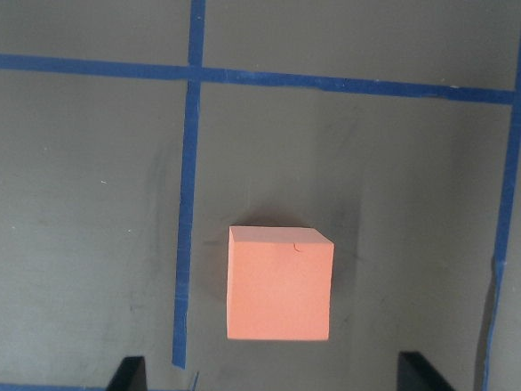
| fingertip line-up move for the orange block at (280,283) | 1.2 centimeters right / 0.8 centimeters up. |
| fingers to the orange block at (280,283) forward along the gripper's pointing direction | 8.8 centimeters. |
